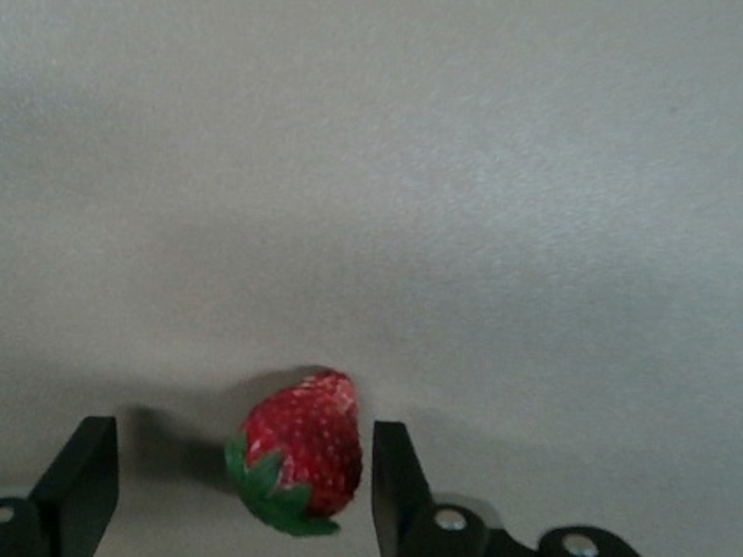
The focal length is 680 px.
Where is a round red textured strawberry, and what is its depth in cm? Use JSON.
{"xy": [294, 457], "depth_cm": 14.4}
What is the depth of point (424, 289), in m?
0.168
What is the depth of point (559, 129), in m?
0.169
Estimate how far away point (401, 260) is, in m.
0.166
